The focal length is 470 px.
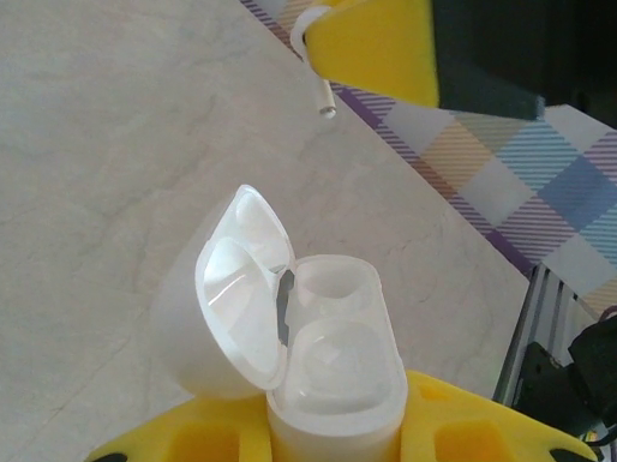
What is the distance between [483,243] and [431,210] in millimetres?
98

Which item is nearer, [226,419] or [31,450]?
[226,419]

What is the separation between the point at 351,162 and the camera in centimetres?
63.4

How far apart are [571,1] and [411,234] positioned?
1.599ft

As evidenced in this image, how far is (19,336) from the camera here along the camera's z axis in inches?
11.59

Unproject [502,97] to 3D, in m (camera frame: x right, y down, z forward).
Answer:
(0.054, -0.037, 0.128)

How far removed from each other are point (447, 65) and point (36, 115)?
15.61 inches

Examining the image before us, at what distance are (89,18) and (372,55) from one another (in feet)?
1.718

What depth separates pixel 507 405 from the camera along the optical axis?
0.483 meters

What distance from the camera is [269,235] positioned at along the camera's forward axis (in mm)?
99

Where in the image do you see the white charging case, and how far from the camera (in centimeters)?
[329, 414], 6.5 centimeters

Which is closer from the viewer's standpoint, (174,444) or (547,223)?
(174,444)

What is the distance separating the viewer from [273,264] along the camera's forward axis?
9.3 centimetres

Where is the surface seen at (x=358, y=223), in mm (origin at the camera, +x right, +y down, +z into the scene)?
(59, -9, 552)

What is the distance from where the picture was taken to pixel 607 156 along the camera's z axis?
0.649m

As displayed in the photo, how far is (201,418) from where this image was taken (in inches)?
2.78

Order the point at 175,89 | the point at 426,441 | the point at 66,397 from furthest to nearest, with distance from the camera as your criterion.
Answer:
the point at 175,89
the point at 66,397
the point at 426,441

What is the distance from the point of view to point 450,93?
0.126 m
